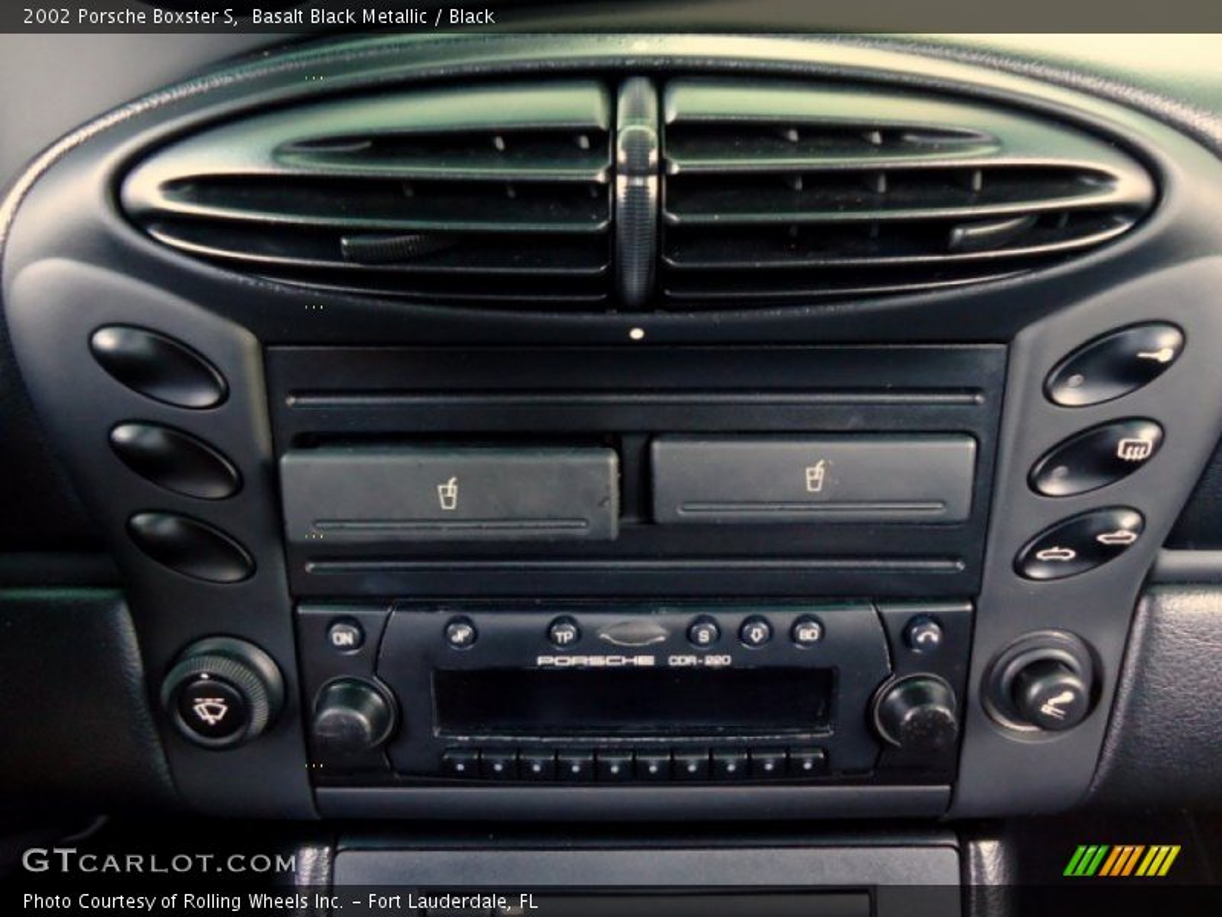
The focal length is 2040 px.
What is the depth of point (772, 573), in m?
0.583
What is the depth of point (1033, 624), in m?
0.598
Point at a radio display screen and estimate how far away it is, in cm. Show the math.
Pixel: (634, 702)
Edges: (436, 702), (830, 699)
Size in pixels = √((830 − 436)² + (702 − 699)²) = 394 px
Actual size ≈ 11.6 cm
Distance from the camera = focal length × actual size / size in pixels = 2040 × 11.6 / 394 = 60.1 cm
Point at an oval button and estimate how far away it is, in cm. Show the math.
Pixel: (158, 367)
Edges: (90, 338), (223, 396)
Size in pixels = √((223 − 90)² + (396 − 338)²) = 145 px
Actual size ≈ 3.9 cm
Distance from the camera = focal length × actual size / size in pixels = 2040 × 3.9 / 145 = 54.9 cm
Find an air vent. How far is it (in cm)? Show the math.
Pixel: (871, 194)
Edges: (665, 194), (1150, 190)
Size in pixels = √((1150 − 665)² + (194 − 190)²) = 485 px
Actual size ≈ 12.5 cm
Distance from the camera = focal length × actual size / size in pixels = 2040 × 12.5 / 485 = 52.6 cm
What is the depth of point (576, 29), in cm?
53.6
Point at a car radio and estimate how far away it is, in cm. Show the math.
Pixel: (634, 693)
Edges: (309, 693), (960, 688)
Size in pixels = √((960 − 309)² + (693 − 688)²) = 651 px
Actual size ≈ 19.1 cm
Distance from the camera = focal length × actual size / size in pixels = 2040 × 19.1 / 651 = 59.9 cm
